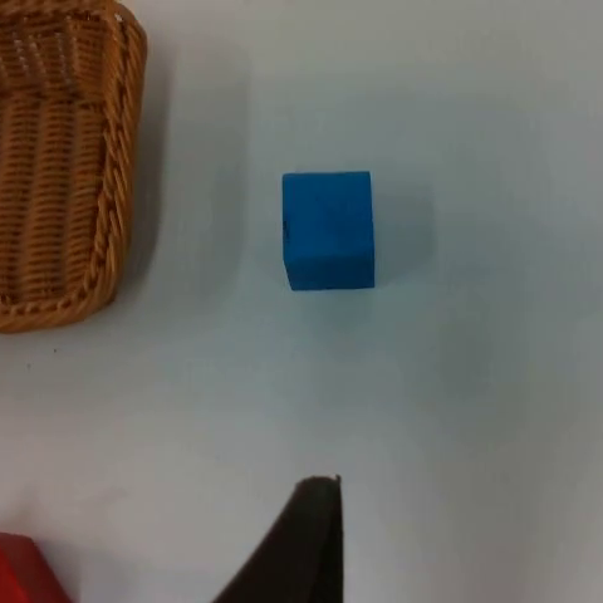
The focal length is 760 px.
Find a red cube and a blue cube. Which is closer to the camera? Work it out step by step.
Red cube: at (11, 569), depth ≈ 35.5 cm
Blue cube: at (328, 229), depth ≈ 40.7 cm
Depths: 35.5 < 40.7
Closer to the camera: red cube
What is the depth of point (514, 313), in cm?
44.3
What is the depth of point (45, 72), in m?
0.46
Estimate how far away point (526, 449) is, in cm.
41.7
